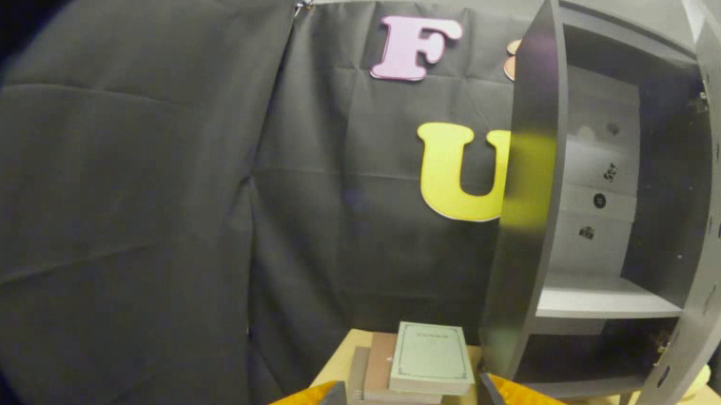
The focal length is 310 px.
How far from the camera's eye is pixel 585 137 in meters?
0.613

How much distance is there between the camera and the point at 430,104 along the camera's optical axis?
91.9 cm

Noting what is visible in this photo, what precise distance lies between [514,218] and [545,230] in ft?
0.627

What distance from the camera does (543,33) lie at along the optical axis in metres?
0.430

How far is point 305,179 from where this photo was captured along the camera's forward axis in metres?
0.929

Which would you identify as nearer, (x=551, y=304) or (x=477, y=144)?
(x=551, y=304)

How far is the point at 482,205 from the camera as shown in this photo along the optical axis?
0.829m

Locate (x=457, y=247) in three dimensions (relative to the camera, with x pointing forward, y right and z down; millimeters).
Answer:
(854, 287, 151)

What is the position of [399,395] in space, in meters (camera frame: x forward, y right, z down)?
(0.512, 0.065, 0.459)

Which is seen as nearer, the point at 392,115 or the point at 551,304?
the point at 551,304

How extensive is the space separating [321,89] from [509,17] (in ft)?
2.663

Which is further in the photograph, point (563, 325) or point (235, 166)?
point (235, 166)

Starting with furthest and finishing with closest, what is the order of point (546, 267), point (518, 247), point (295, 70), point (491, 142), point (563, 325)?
point (295, 70), point (491, 142), point (563, 325), point (518, 247), point (546, 267)

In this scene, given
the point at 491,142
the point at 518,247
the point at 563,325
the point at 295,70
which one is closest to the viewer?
the point at 518,247

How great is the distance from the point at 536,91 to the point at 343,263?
765 millimetres

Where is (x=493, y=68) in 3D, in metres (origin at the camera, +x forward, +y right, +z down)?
(0.887, 0.430, -0.543)

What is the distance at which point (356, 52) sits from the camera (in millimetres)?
975

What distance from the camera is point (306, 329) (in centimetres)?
91.1

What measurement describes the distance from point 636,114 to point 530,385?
86.0 centimetres

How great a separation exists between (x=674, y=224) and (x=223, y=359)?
1.284 meters

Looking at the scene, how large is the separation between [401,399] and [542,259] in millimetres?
447

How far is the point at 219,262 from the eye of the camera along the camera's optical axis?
802 millimetres

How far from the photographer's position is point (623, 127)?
22.71 inches
